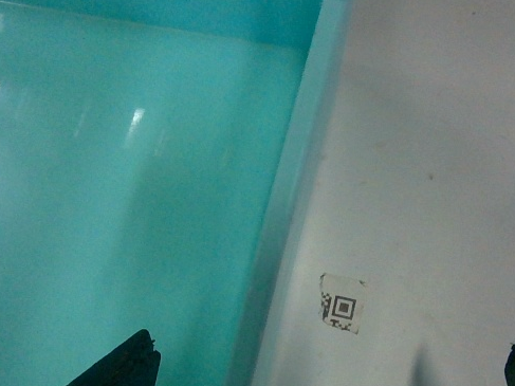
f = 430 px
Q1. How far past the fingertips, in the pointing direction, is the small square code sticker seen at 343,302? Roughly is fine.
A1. 5cm.

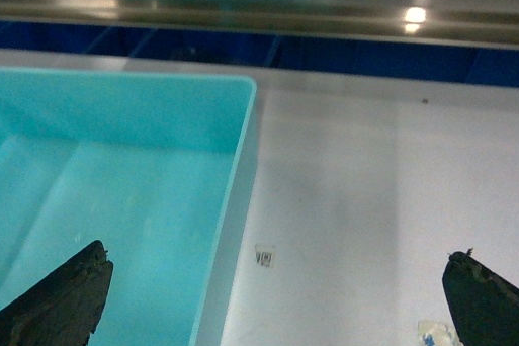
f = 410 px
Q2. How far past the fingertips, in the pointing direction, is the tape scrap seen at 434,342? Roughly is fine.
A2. 12cm.

